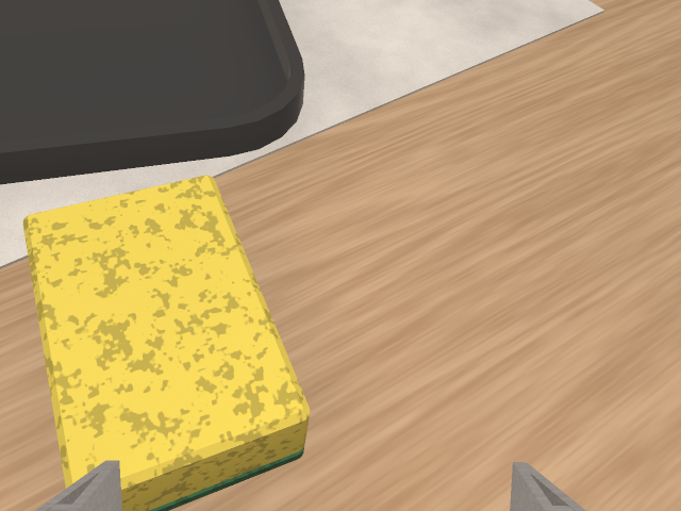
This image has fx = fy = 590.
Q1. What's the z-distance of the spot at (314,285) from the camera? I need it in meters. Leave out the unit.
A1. 0.220

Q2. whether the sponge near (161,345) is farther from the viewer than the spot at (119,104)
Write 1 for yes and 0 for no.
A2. 0

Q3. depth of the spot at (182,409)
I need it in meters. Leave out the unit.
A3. 0.152

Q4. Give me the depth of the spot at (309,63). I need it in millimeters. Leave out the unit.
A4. 300

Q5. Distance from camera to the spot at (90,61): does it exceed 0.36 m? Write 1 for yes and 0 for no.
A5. 0

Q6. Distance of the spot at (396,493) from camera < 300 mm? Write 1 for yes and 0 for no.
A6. 1

